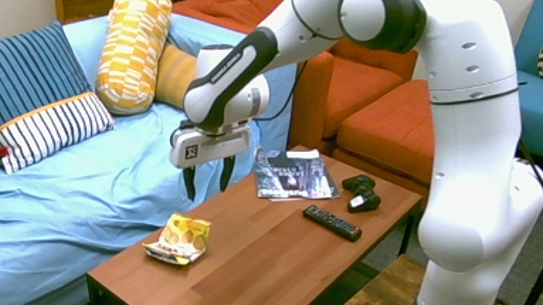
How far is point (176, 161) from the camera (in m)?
1.20
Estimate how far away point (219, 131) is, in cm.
119.6
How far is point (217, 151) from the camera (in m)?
1.25
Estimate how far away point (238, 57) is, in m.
0.95
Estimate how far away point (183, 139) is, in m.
1.19
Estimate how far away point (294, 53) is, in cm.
91.6
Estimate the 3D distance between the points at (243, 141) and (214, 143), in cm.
7.9
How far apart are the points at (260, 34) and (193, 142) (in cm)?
34.2
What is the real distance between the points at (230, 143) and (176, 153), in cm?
14.0
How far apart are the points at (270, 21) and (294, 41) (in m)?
0.05
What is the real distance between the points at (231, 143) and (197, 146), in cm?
9.1
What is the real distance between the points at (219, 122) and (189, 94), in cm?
7.7
